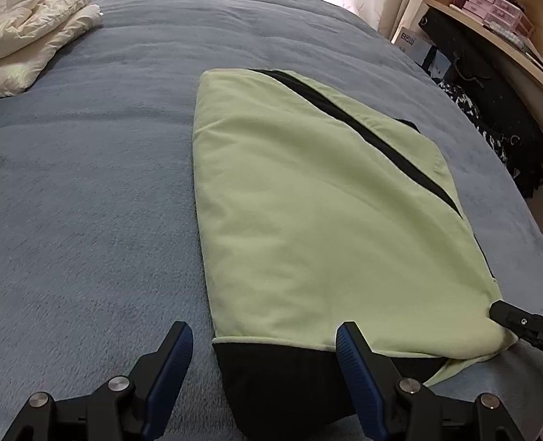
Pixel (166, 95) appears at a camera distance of 299 mm.
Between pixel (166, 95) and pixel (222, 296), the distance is 262 mm.
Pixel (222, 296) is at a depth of 139 mm.
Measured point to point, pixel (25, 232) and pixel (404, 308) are 273 mm apart.
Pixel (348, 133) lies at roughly 233 mm from the camera.
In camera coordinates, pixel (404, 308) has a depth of 162 mm.
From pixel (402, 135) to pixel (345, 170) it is 140 mm.
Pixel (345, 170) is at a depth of 207 mm.
